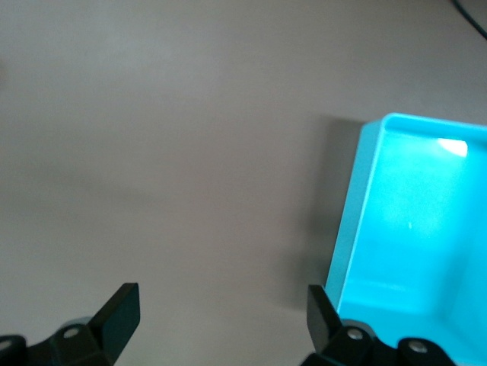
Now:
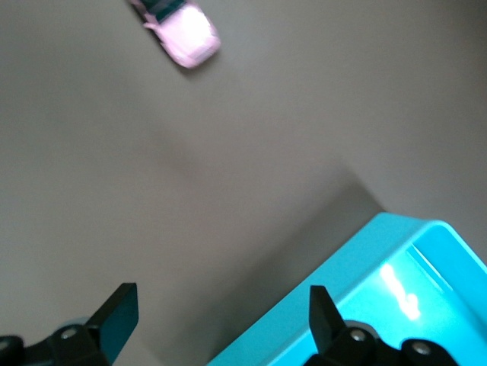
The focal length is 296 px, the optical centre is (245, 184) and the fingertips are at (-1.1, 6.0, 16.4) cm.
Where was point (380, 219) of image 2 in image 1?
[363, 131]
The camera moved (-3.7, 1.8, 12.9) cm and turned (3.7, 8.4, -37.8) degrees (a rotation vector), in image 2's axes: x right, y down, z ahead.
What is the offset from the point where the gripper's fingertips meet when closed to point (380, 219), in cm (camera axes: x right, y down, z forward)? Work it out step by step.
Same point in image 1: (363, 131)
Lens distortion: small
Corrected for the turn = (363, 131) rotated by (-3.7, -8.4, 37.8) degrees = (319, 217)
Disparity in x = 319 - 380 = -61 px
Pixels from centre = 319 - 245 = 74 px
Depth = (focal length * move right - pixels from centre * move ahead) / disparity = (296 * (-3.7) - 74 * 12.9) / (-61) = (-1095.2 - 954.6) / (-61) = -2049.8 / (-61) = 33.6 cm
Right of the camera: about 15.5 cm
Down from the camera: about 4.0 cm
From the fingertips = (right, down, depth) - fingertips = (15.5, 4.0, 33.6) - (-1.1, 6.0, 16.4) = (16.6, -2.0, 17.2) cm
Is that point where the fingertips would close? no
